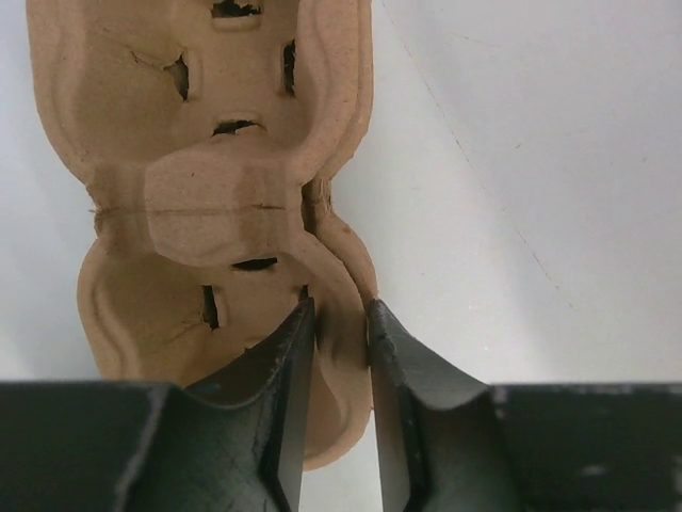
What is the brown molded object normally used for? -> Carrying drink cups
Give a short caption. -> Gripper at a cardboard cup carrier
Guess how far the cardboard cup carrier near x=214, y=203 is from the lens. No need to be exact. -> Approximately 5 inches.
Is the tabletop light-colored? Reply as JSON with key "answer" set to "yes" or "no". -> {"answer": "yes"}
